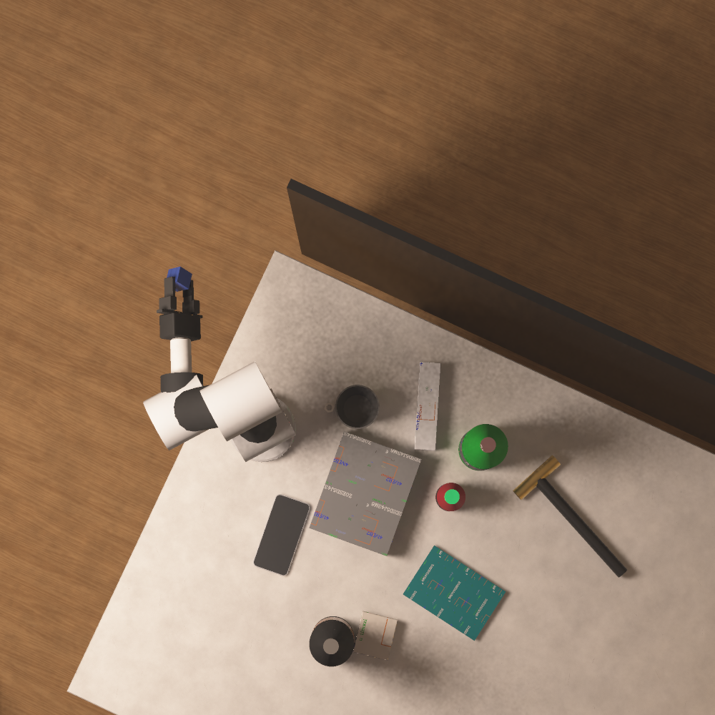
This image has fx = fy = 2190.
(1) distance the spot at pixel (505, 680) and the box seen at (375, 635)
Solution: 1 foot
(2) Would you say the box seen at (375, 635) sits under 8 feet away from the camera? Yes or no?
Solution: no
(3) Report the depth value at the spot at pixel (449, 319).
Solution: 18 feet
(4) How far back from the lens is the hammer seen at (567, 512)?
Solution: 15 feet
(5) Please verify whether the lens is less than 8 feet from the block seen at (180, 278). Yes or no?
Solution: no
(6) What's the length of the vector from the block seen at (180, 278) to the spot at pixel (449, 319)?
Solution: 4 feet
(7) What's the range from the camera to the spot at pixel (475, 603)?
Solution: 15 feet
(8) What's the length of the vector from the spot at pixel (475, 603) to the hammer seen at (567, 512)?
Solution: 1 foot
